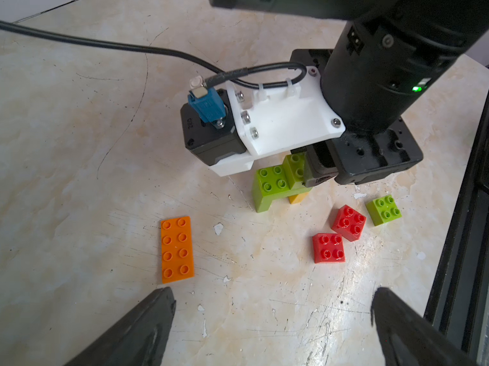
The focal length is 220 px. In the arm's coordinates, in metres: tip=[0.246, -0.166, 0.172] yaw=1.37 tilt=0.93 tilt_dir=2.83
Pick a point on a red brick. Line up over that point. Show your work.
Red brick: pixel (348, 222)
Spot straight below the gripper: (248, 295)
Offset right in the image ≈ 0.121 m
Offset up in the image ≈ 0.076 m
Image right, in the arm's axes = (cos(yaw), sin(yaw)) = (cos(1.37), sin(1.37)) = (0.199, 0.980)
Image up, in the arm's axes = (-sin(yaw), cos(yaw)) = (-0.980, 0.199)
Move = offset right · image right + offset up · image up = 0.121 · (0.199, 0.980) + 0.076 · (-0.980, 0.199) = (-0.050, 0.134) m
Target = tip + move = (0.246, -0.166) + (-0.050, 0.134) = (0.196, -0.032) m
Distance to move = √((-0.050)² + 0.134²) = 0.143 m
Lined up already (within 0.02 m)? 0.143 ≥ 0.02, so no
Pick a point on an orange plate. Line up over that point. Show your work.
Orange plate: pixel (177, 248)
Spot straight below the gripper: (248, 295)
Offset right in the image ≈ -0.081 m
Offset up in the image ≈ 0.044 m
Image right, in the arm's axes = (cos(yaw), sin(yaw)) = (cos(1.37), sin(1.37)) = (0.199, 0.980)
Image up, in the arm's axes = (-sin(yaw), cos(yaw)) = (-0.980, 0.199)
Move = offset right · image right + offset up · image up = -0.081 · (0.199, 0.980) + 0.044 · (-0.980, 0.199) = (-0.059, -0.071) m
Target = tip + move = (0.246, -0.166) + (-0.059, -0.071) = (0.187, -0.237) m
Distance to move = √((-0.059)² + (-0.071)²) = 0.092 m
Lined up already (within 0.02 m)? 0.092 ≥ 0.02, so no
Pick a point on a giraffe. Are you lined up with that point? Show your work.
Giraffe: pixel (271, 188)
Spot straight below the gripper: (248, 295)
Offset right in the image ≈ 0.018 m
Offset up in the image ≈ 0.098 m
Image right, in the arm's axes = (cos(yaw), sin(yaw)) = (cos(1.37), sin(1.37)) = (0.199, 0.980)
Image up, in the arm's axes = (-sin(yaw), cos(yaw)) = (-0.980, 0.199)
Move = offset right · image right + offset up · image up = 0.018 · (0.199, 0.980) + 0.098 · (-0.980, 0.199) = (-0.092, 0.037) m
Target = tip + move = (0.246, -0.166) + (-0.092, 0.037) = (0.154, -0.129) m
Distance to move = √((-0.092)² + 0.037²) = 0.099 m
Lined up (within 0.02 m)? 0.099 ≥ 0.02, so no
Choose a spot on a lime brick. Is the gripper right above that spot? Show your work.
Lime brick: pixel (384, 210)
Spot straight below the gripper: (248, 295)
Offset right in the image ≈ 0.179 m
Offset up in the image ≈ 0.096 m
Image right, in the arm's axes = (cos(yaw), sin(yaw)) = (cos(1.37), sin(1.37)) = (0.199, 0.980)
Image up, in the arm's axes = (-sin(yaw), cos(yaw)) = (-0.980, 0.199)
Move = offset right · image right + offset up · image up = 0.179 · (0.199, 0.980) + 0.096 · (-0.980, 0.199) = (-0.058, 0.195) m
Target = tip + move = (0.246, -0.166) + (-0.058, 0.195) = (0.188, 0.029) m
Distance to move = √((-0.058)² + 0.195²) = 0.203 m
Lined up (within 0.02 m)? 0.203 ≥ 0.02, so no
